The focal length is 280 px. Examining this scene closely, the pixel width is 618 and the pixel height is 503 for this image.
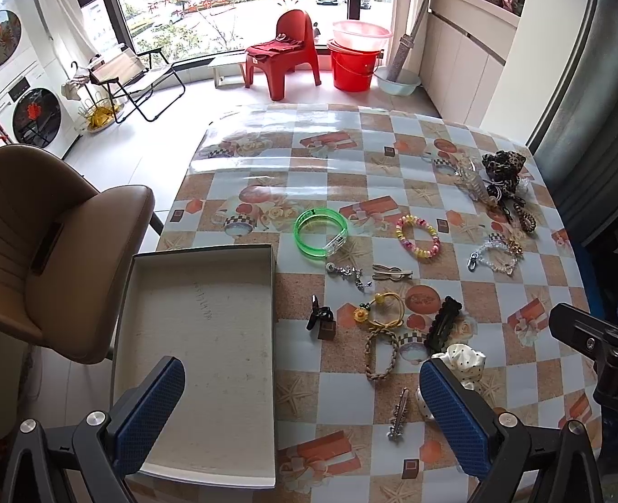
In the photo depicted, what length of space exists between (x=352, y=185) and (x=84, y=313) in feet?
2.017

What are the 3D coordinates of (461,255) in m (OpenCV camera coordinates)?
(0.234, 0.001, 0.387)

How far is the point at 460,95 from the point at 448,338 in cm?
133.5

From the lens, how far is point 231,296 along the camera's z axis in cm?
35.3

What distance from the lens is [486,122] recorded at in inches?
30.53

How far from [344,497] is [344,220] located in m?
0.364

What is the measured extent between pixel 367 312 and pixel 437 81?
5.487ft

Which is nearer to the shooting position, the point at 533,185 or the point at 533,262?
the point at 533,262

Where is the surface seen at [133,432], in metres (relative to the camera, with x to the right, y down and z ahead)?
(-0.055, 0.054, 0.061)

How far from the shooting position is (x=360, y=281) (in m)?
0.365

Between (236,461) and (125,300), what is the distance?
254 mm

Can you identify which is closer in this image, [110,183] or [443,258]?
[443,258]

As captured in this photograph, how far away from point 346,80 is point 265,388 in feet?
6.034

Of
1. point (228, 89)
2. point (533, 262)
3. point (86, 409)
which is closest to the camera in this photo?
point (533, 262)

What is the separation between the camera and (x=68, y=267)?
1.723 feet

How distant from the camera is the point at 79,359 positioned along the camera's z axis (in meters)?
0.427

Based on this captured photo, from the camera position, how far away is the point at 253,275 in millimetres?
369

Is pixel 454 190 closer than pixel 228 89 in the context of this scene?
Yes

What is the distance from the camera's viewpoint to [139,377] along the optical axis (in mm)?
293

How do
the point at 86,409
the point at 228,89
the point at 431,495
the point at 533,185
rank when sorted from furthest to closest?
the point at 228,89, the point at 86,409, the point at 533,185, the point at 431,495

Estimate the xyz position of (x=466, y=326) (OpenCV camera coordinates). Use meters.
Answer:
(0.216, 0.097, 0.331)

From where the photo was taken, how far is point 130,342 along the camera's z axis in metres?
0.313

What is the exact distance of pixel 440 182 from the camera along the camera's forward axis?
18.25 inches
